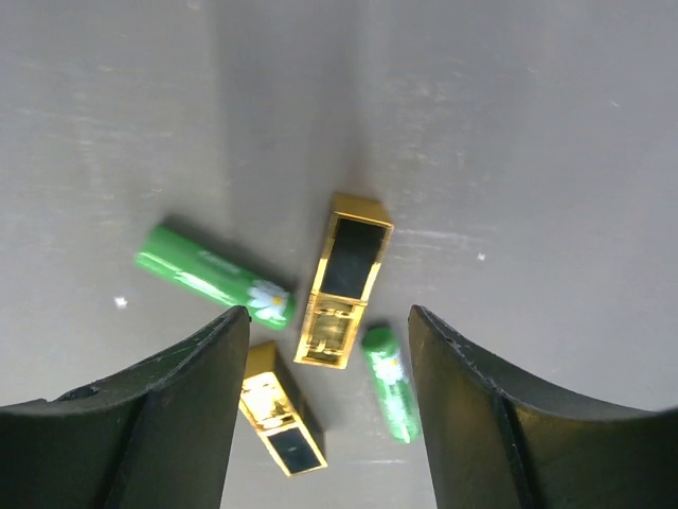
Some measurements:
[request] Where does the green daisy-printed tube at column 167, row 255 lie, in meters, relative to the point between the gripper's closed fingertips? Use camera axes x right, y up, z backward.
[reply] [-0.065, 0.021, -0.018]
